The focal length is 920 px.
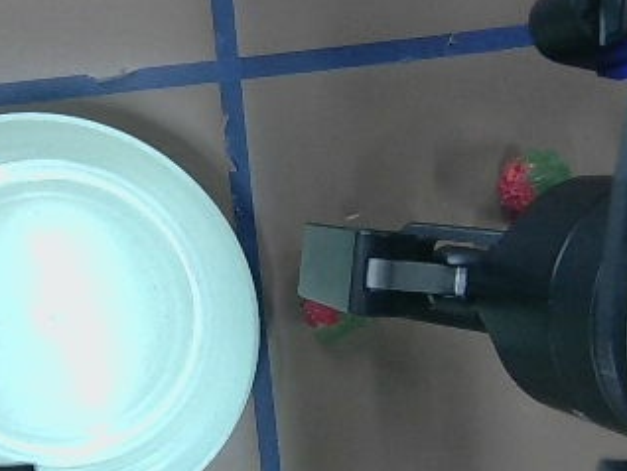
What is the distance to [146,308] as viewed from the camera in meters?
0.43

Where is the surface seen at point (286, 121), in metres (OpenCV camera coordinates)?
(-0.012, -0.052, 0.421)

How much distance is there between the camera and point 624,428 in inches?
8.99

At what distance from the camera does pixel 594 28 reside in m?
0.27

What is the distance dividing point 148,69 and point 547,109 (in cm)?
18.1

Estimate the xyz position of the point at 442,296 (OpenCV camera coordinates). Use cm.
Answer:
(3.8, 1.8, 27.7)

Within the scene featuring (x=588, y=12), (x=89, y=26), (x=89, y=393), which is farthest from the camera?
(x=89, y=393)

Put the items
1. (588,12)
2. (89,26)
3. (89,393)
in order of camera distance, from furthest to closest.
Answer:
(89,393) → (89,26) → (588,12)

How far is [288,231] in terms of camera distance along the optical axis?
1.419ft

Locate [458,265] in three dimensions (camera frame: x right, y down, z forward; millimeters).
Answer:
(42, 9, 274)

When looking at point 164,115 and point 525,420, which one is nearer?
point 164,115

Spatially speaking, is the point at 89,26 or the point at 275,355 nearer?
the point at 89,26

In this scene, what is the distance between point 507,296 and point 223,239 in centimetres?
18.3

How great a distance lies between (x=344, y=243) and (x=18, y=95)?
19.4cm

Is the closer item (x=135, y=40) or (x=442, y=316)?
(x=442, y=316)

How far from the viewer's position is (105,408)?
437 millimetres

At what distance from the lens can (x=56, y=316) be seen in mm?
427

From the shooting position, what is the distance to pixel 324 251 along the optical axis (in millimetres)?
315

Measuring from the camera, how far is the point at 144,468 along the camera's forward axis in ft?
1.43

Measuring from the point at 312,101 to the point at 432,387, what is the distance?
0.15 m

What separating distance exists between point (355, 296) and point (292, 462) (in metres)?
0.19

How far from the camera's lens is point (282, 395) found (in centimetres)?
44.9

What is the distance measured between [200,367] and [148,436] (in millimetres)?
43
